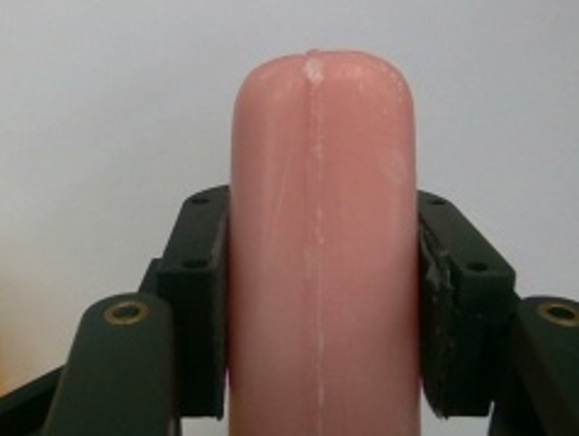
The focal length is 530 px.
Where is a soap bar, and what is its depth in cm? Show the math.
Pixel: (324, 305)
Edge pixels: (229, 293), (417, 293)
Size in the image = 417 - 229 = 188 px
Real size: about 3.1 cm
Depth = focal length * real size / size in the image = 530 * 3.1 / 188 = 8.7 cm
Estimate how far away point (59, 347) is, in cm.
22.9
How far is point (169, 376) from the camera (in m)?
0.06
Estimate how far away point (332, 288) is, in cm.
8.1
